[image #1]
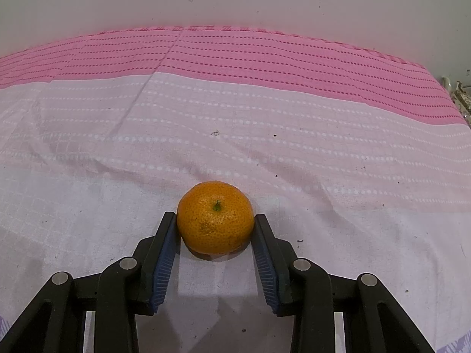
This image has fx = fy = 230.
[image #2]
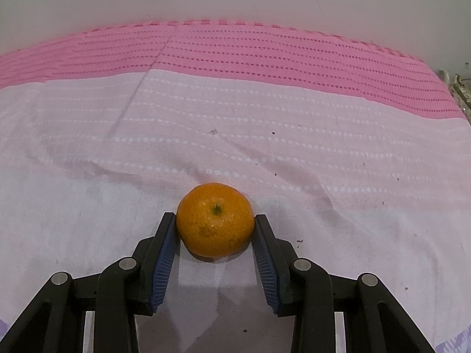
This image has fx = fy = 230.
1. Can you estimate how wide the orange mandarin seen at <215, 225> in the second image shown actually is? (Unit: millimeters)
Approx. 36mm
